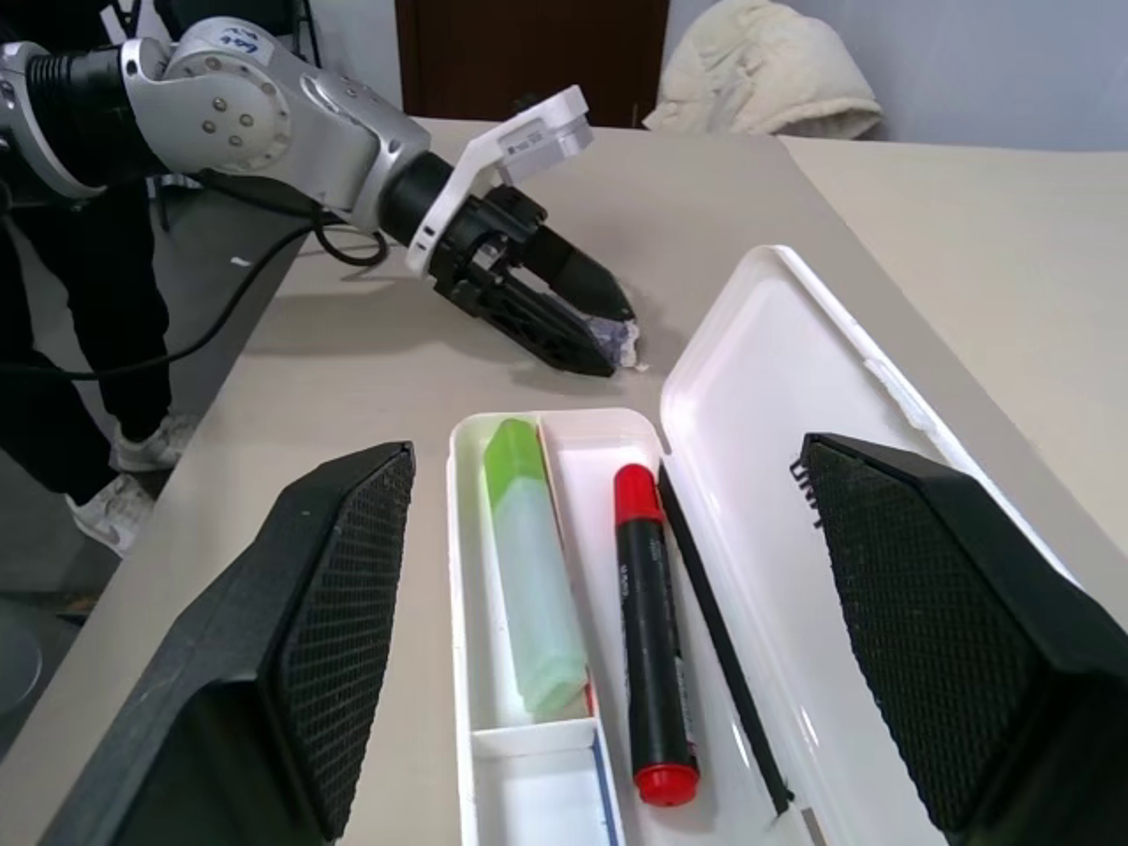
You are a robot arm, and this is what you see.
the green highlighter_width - 21 mm
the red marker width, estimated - 16 mm
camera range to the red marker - 187 mm
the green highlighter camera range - 203 mm
